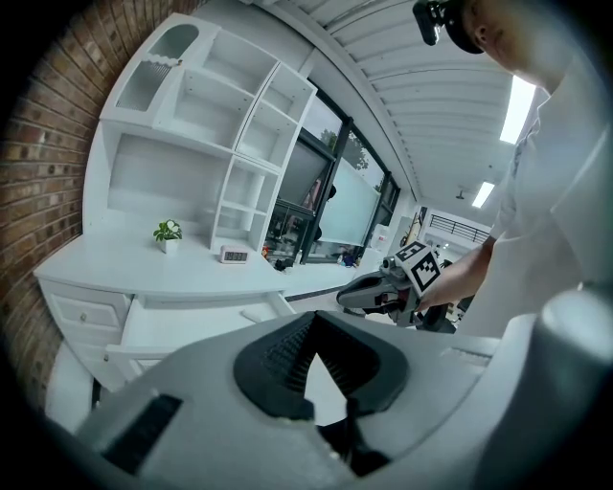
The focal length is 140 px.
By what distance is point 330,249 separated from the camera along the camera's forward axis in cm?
253.5

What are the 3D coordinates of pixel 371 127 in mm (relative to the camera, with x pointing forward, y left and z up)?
(1740, -945, 1755)

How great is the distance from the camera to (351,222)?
8.407 feet

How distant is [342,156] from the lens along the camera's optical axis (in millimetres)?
1894

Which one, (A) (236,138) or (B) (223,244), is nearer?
(A) (236,138)

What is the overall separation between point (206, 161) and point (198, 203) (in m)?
0.278

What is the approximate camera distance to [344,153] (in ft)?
6.223

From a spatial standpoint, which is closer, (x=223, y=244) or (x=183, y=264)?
(x=183, y=264)

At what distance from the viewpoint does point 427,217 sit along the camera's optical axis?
20.194 ft

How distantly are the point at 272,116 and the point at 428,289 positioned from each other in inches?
41.58

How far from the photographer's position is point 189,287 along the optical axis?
38.6cm

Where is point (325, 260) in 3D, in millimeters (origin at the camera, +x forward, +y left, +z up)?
(2458, -284, -300)

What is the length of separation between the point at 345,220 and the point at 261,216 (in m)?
1.807

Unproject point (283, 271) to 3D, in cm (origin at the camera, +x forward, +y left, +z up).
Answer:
(165.4, 28.8, -32.7)

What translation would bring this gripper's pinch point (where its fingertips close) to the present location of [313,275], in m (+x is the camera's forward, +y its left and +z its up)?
(1.836, -0.061, -0.382)

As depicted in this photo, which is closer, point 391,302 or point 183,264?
point 391,302

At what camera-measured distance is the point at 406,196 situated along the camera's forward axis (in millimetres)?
3369

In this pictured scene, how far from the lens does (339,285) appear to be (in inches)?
95.24

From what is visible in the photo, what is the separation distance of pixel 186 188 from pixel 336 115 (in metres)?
2.010

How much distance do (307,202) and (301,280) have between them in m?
0.997

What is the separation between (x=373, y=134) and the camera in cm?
187.3

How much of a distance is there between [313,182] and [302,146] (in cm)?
45.4

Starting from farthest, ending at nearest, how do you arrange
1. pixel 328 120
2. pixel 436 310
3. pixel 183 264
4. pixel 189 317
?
pixel 328 120, pixel 436 310, pixel 183 264, pixel 189 317

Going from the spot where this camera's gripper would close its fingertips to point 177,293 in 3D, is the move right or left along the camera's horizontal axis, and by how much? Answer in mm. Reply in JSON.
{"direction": "left", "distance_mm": 413}

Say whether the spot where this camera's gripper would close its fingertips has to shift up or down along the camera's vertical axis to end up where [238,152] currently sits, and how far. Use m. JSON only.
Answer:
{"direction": "up", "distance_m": 0.507}

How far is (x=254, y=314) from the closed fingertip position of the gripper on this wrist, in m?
0.548

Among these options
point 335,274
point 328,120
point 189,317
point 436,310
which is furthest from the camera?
point 335,274
